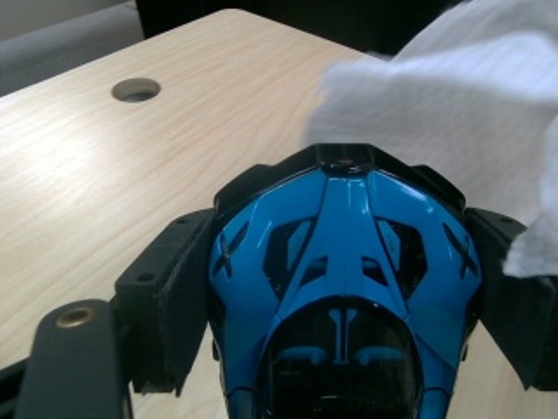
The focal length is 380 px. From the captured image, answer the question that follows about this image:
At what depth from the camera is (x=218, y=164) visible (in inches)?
13.16

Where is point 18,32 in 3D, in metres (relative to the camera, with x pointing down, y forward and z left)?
(-0.675, 1.490, 0.991)

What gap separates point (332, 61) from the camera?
1.562 feet

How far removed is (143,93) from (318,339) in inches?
15.45

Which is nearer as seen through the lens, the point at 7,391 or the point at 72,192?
the point at 7,391

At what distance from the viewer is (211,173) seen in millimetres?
327

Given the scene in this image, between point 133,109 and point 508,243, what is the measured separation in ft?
1.251

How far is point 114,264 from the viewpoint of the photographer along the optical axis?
0.263 m

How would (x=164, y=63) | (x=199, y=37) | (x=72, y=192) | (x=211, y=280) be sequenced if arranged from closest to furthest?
(x=211, y=280) → (x=72, y=192) → (x=164, y=63) → (x=199, y=37)

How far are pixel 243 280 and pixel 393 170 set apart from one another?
0.130 feet

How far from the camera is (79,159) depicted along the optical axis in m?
0.331

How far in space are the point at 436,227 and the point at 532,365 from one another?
31 mm

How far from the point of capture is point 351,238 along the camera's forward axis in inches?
3.02

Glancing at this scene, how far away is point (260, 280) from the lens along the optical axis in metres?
0.080

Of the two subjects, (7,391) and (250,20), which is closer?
(7,391)

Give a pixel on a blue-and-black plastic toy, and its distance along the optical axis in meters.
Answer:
(344,254), 0.077 meters

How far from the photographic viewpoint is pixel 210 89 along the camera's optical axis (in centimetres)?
41.6

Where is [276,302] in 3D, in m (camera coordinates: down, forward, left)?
(0.019, 0.079, 0.000)
